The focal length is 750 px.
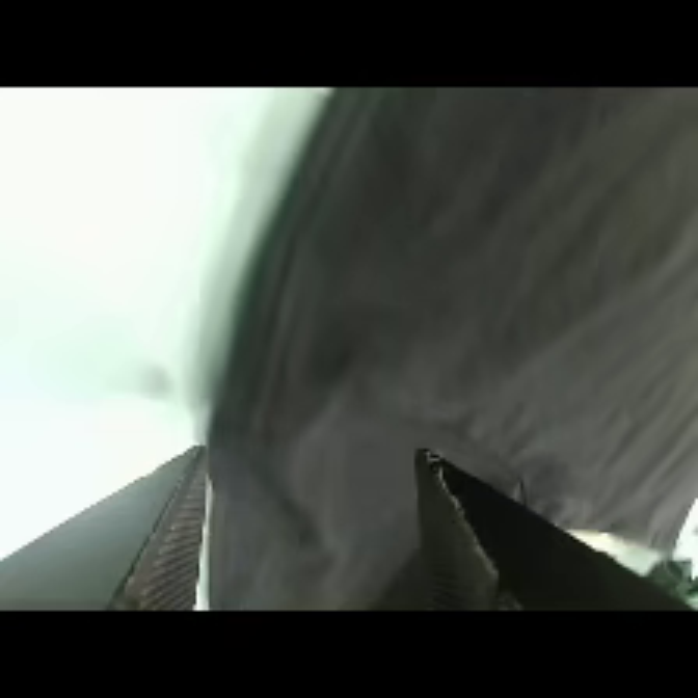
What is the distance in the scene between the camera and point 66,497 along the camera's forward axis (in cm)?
17.2

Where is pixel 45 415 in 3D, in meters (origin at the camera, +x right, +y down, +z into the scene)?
(-0.058, 0.011, 0.156)

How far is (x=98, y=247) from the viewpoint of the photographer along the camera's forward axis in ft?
0.466

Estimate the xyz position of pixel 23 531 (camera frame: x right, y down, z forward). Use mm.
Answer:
(-69, 39, 170)

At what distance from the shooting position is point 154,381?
0.560ft

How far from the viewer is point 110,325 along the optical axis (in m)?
0.154

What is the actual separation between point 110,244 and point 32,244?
1.5cm

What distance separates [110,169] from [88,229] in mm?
12

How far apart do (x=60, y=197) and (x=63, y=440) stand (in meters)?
0.056

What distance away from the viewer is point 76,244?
0.139m

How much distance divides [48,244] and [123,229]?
0.015 meters

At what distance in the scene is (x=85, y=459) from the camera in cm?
17.0

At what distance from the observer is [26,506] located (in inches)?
6.55

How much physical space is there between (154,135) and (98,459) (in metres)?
0.076

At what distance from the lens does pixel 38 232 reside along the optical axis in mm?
133

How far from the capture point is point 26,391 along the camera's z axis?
0.492ft

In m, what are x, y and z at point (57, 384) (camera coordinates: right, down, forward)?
(-0.055, 0.005, 0.154)

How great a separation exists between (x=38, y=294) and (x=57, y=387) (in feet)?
0.076
